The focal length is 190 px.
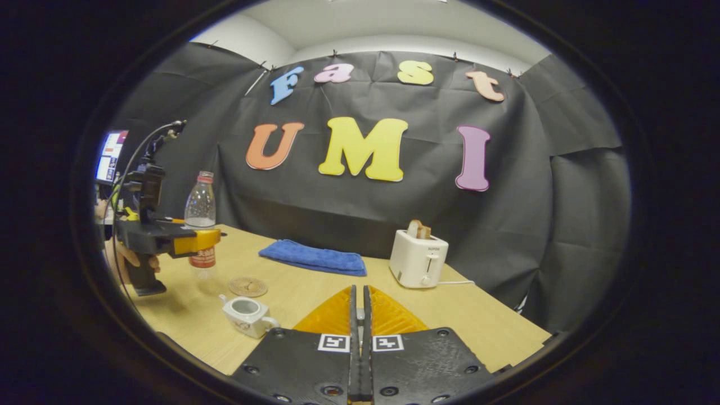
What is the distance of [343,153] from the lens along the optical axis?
752 millimetres

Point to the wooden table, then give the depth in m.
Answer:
[484, 326], 0.260 m

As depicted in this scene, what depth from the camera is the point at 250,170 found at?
0.841 meters

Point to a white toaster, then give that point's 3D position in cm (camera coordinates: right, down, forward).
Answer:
(419,259), at (16.9, 12.0, 47.0)

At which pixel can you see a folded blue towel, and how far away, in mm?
(312, 257), 628 mm

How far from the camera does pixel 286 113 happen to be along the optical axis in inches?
31.93

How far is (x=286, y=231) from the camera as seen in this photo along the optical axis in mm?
843

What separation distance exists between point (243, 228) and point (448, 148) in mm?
1096

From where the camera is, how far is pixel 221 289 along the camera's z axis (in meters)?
0.311

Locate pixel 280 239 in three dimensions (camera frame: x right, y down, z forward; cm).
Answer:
(-37.3, 11.3, 86.0)

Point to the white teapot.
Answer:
(247,315)

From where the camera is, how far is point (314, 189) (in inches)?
30.72

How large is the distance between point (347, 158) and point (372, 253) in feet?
1.543

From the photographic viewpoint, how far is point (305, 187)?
785mm

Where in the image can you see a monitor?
[109,157]

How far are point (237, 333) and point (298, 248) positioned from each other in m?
0.527

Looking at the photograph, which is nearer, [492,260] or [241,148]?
[492,260]

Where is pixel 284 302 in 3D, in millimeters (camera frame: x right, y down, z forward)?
(-156, 205, 344)

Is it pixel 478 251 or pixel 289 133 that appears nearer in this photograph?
pixel 478 251

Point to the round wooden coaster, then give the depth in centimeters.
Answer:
[247, 287], 36.1 centimeters

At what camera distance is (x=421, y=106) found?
2.111ft

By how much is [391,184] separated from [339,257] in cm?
37.4

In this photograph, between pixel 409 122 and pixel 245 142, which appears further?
pixel 245 142
